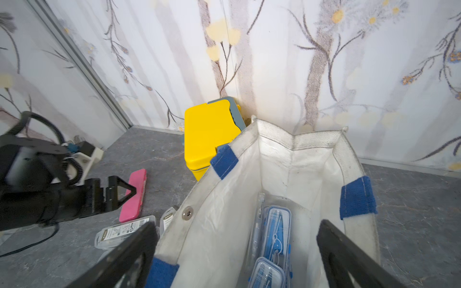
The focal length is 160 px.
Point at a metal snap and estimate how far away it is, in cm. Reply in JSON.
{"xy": [188, 211], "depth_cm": 19.3}
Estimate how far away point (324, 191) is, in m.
0.228
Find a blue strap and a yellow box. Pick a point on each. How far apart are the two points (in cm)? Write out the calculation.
Blue strap: at (357, 198), depth ~ 16.9 cm
Yellow box: at (212, 129), depth ~ 42.2 cm
Gap across the image ~ 20.2 cm
Depth gap = 42.2 - 16.9 = 25.3 cm
Straight-line distance = sqrt(gap across the image**2 + depth gap**2) = sqrt(20.2**2 + 25.3**2) = 32.4 cm
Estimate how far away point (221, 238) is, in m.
0.243
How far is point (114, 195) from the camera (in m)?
0.337
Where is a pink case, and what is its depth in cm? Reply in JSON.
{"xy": [132, 206], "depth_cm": 46.1}
